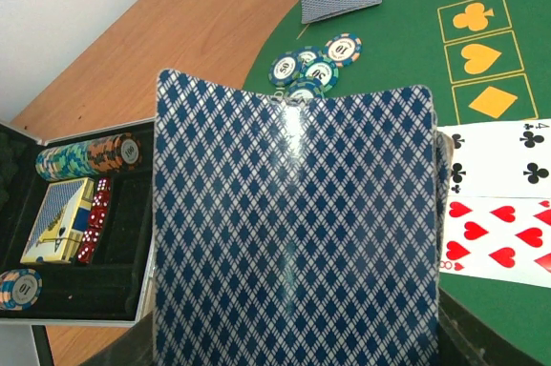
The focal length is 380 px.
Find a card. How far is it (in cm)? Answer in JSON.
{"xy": [514, 240], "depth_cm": 24.4}
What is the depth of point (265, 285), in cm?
6.7
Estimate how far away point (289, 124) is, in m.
0.071
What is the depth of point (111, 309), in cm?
33.0
